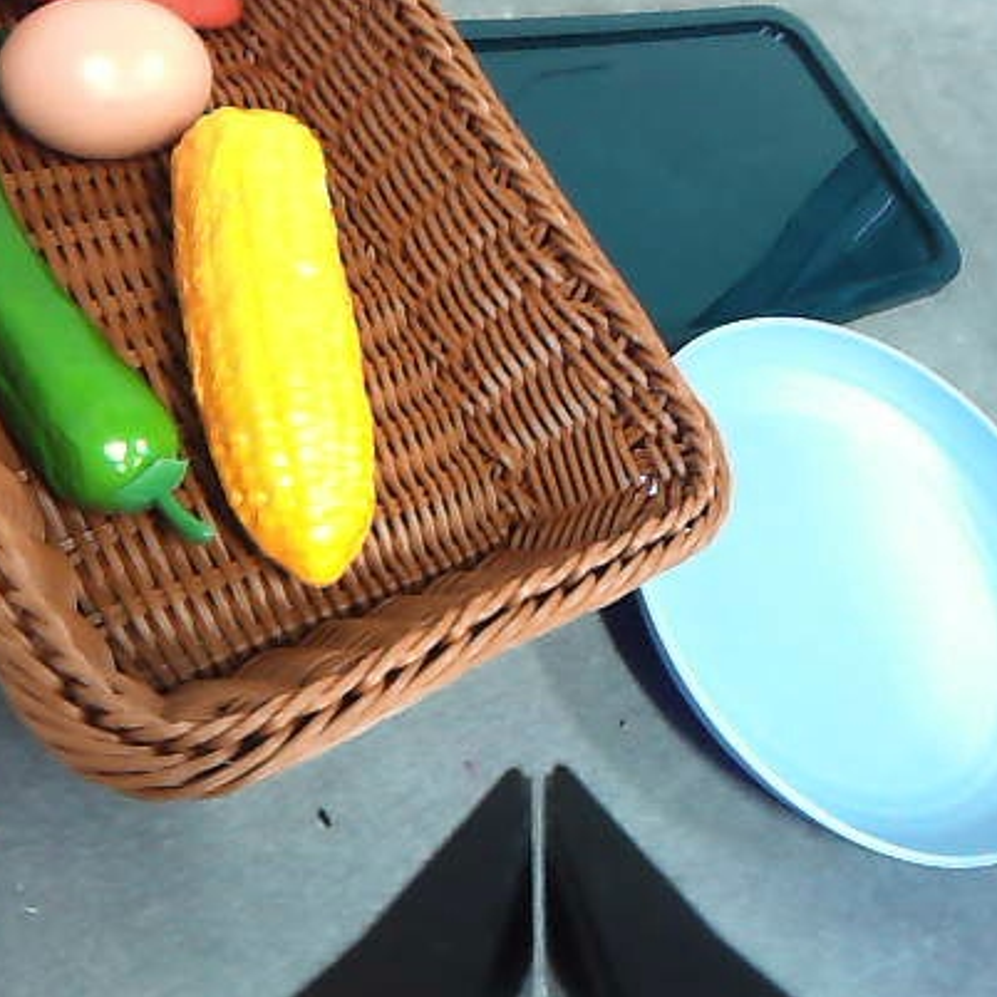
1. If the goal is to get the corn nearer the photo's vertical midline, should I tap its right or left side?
left
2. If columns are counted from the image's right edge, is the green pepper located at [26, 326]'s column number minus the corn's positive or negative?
positive
